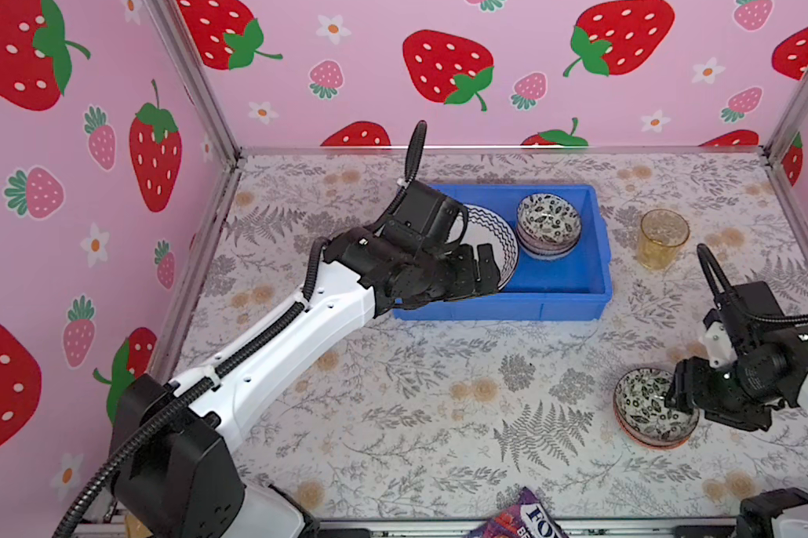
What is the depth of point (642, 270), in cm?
105.3
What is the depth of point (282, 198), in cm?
116.0
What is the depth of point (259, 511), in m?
0.57
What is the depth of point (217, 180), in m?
1.25
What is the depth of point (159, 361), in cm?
98.8
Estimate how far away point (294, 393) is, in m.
0.91
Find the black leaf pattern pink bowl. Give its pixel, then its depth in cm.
(549, 226), 105.3 cm
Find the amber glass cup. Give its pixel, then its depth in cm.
(660, 230), 105.7 cm
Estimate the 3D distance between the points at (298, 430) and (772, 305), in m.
0.69
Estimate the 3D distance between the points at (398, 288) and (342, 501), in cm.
42.0
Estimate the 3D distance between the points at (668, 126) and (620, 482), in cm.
73.8
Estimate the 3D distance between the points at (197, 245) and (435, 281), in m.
0.69
